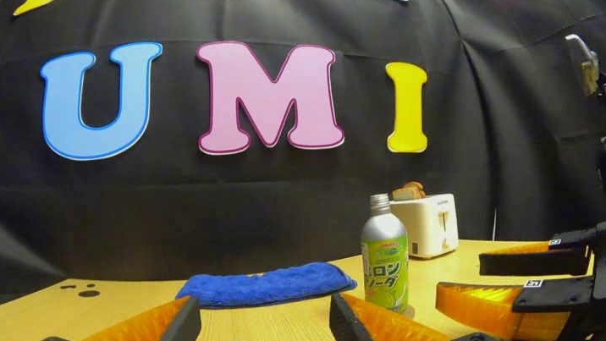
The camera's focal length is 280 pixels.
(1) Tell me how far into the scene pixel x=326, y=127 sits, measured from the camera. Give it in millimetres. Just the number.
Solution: 676
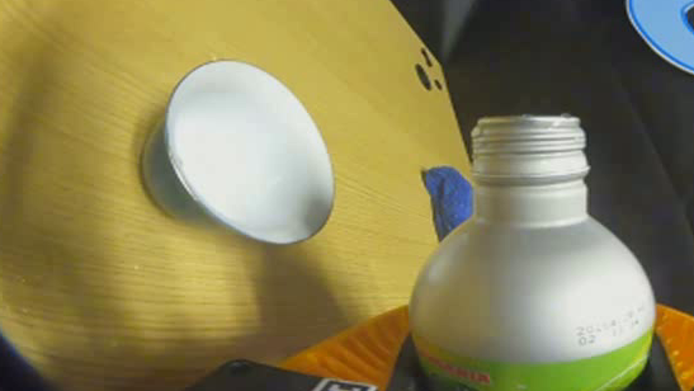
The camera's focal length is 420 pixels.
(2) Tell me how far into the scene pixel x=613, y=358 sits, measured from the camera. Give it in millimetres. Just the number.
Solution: 74
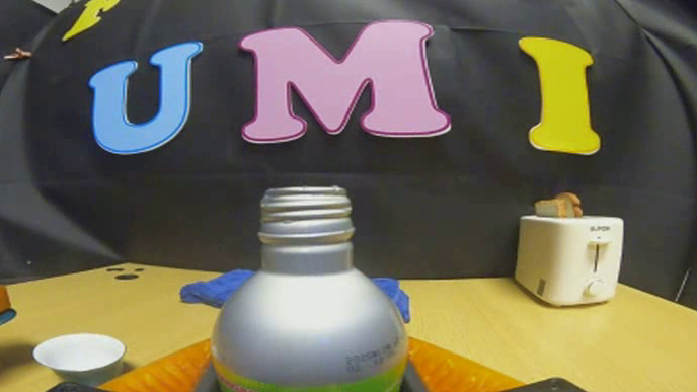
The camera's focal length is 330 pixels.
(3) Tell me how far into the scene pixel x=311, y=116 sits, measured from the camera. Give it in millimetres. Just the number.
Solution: 558
